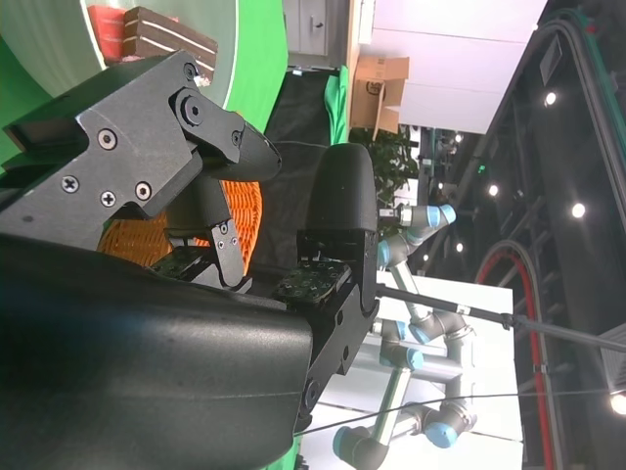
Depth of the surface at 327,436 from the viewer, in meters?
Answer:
1.88
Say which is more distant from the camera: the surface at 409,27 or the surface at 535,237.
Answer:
surface at 535,237
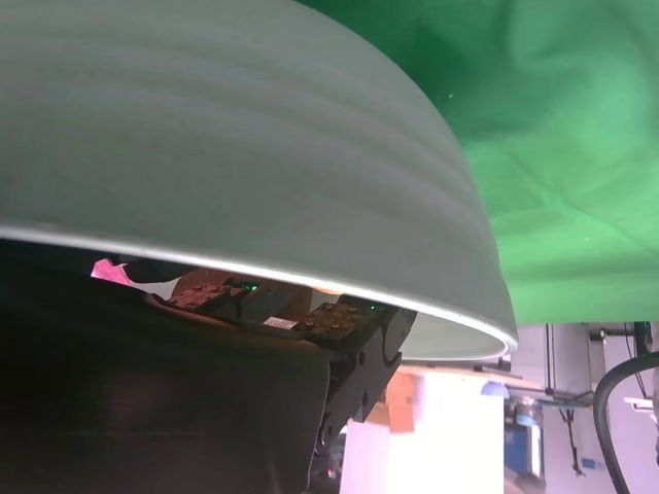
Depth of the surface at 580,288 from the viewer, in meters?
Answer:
0.40
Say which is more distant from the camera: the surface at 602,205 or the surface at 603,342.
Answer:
surface at 603,342
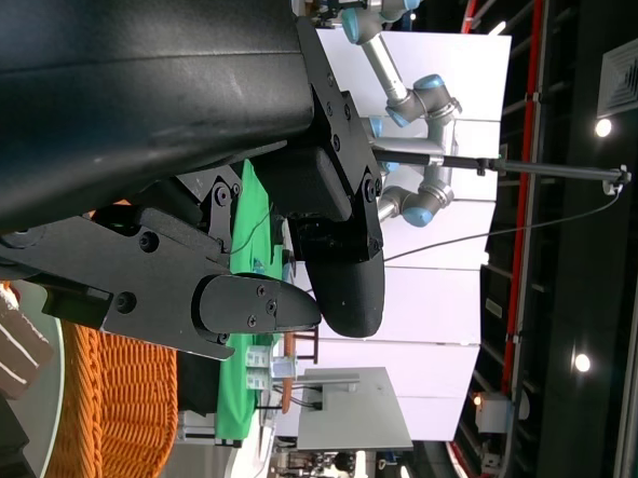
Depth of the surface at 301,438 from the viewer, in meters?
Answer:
1.33
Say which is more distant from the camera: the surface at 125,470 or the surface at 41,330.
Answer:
surface at 125,470
